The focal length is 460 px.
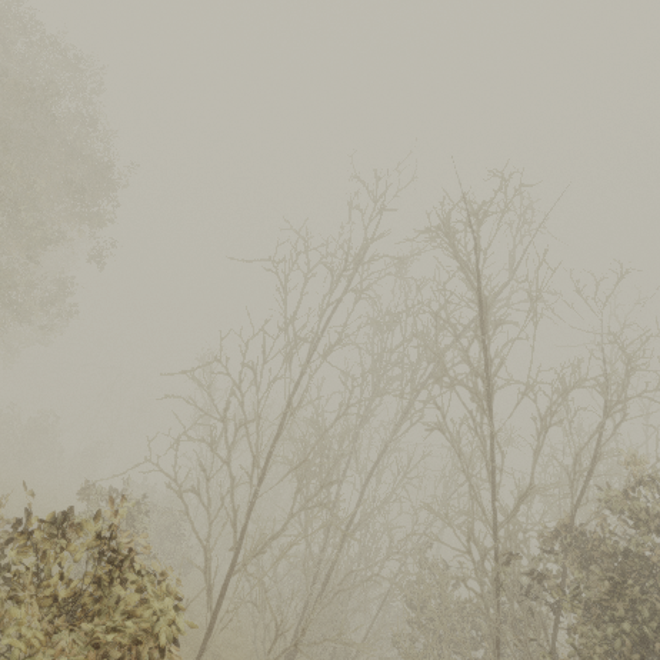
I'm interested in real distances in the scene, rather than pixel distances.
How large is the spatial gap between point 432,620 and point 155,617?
35.5ft

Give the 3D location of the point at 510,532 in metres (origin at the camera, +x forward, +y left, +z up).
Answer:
(8.35, -2.95, -3.31)

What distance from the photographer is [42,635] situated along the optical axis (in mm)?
3825

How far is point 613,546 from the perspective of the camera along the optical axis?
7796mm

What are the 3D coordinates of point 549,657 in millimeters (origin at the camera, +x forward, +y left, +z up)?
(7316, -3049, -4598)

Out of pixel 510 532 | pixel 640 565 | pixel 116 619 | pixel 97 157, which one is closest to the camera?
pixel 116 619

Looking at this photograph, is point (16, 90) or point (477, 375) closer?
point (477, 375)

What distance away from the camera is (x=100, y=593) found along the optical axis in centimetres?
458

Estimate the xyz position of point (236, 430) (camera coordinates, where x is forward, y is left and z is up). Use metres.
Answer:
(8.49, 1.77, -1.80)

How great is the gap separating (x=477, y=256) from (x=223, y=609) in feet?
49.9

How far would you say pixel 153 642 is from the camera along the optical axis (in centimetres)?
459

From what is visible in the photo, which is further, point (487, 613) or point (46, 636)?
point (487, 613)

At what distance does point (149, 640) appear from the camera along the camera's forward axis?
4.42 metres

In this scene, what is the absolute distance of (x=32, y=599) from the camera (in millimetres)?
3932

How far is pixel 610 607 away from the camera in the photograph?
6.95m

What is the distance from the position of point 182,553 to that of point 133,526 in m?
8.57

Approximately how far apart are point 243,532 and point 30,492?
3.99 metres

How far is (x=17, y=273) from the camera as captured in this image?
16144 millimetres

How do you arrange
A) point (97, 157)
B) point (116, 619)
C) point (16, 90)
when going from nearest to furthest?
point (116, 619) < point (16, 90) < point (97, 157)

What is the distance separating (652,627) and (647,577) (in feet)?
2.14

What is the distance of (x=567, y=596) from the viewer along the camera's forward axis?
711 centimetres

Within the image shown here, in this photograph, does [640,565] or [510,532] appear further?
[510,532]
